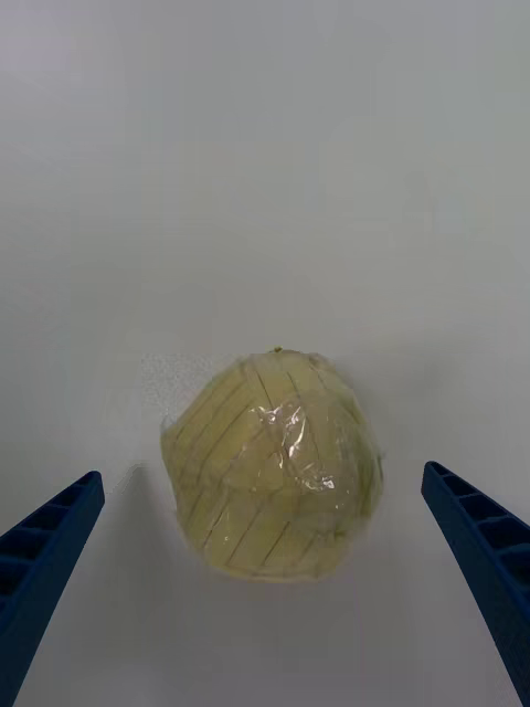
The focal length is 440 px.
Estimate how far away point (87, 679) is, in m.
0.150
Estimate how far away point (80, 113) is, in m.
0.193
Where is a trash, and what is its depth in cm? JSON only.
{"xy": [275, 464], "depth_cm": 10.7}
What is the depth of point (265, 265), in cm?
18.2
